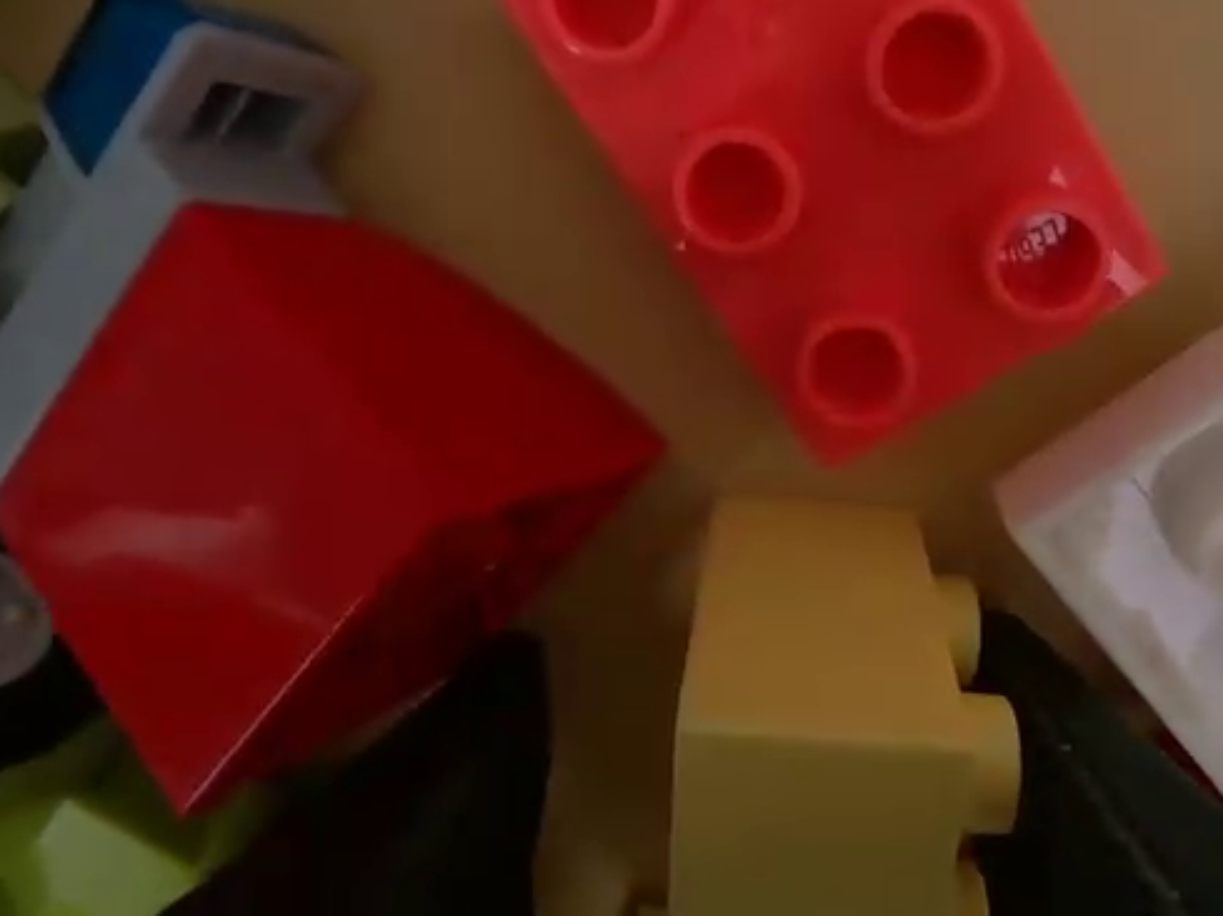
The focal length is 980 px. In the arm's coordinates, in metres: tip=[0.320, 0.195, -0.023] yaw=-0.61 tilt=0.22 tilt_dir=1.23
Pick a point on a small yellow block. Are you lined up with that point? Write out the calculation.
Small yellow block: at (821, 719)
Spot straight below the gripper: (759, 679)
Gap right in the image ≈ 0.006 m
Gap up in the image ≈ 0.016 m (measured in the arm's xy plane; from this camera angle, the point appears below the landing spot)
Image right, in the arm's axes = (cos(yaw), sin(yaw)) = (cos(-0.61), sin(-0.61)) = (0.820, -0.573)
Image up, in the arm's axes = (-sin(yaw), cos(yaw)) = (0.573, 0.820)
Move = gap right · image right + gap up · image up = 0.006 · (0.820, -0.573) + 0.016 · (0.573, 0.820) = (0.014, 0.010) m
Goal = tip + move = (0.320, 0.195) + (0.014, 0.010) = (0.334, 0.205) m
Length of the move = √(0.014² + 0.010²) = 0.017 m
Lined up (within 0.02 m)? 0.017 < 0.02, so yes
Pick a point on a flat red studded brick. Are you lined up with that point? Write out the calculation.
Flat red studded brick: at (759, 66)
Spot straight below the gripper: (759, 679)
Gap right in the image ≈ 0.001 m
Gap up in the image ≈ 0.058 m
Image right, in the arm's axes = (cos(yaw), sin(yaw)) = (cos(-0.61), sin(-0.61)) = (0.820, -0.573)
Image up, in the arm's axes = (-sin(yaw), cos(yaw)) = (0.573, 0.820)
Move = gap right · image right + gap up · image up = 0.001 · (0.820, -0.573) + 0.058 · (0.573, 0.820) = (0.034, 0.047) m
Goal = tip + move = (0.320, 0.195) + (0.034, 0.047) = (0.354, 0.242) m
Length of the move = √(0.034² + 0.047²) = 0.058 m
Lined up (within 0.02 m)? 0.058 ≥ 0.02, so no
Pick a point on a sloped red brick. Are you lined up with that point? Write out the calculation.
Sloped red brick: at (311, 469)
Spot straight below the gripper: (759, 679)
Gap right in the image ≈ -0.026 m
Gap up in the image ≈ 0.033 m
Image right, in the arm's axes = (cos(yaw), sin(yaw)) = (cos(-0.61), sin(-0.61)) = (0.820, -0.573)
Image up, in the arm's axes = (-sin(yaw), cos(yaw)) = (0.573, 0.820)
Move = gap right · image right + gap up · image up = -0.026 · (0.820, -0.573) + 0.033 · (0.573, 0.820) = (-0.002, 0.042) m
Goal = tip + move = (0.320, 0.195) + (-0.002, 0.042) = (0.318, 0.237) m
Length of the move = √((-0.002)² + 0.042²) = 0.042 m
Lined up (within 0.02 m)? 0.042 ≥ 0.02, so no
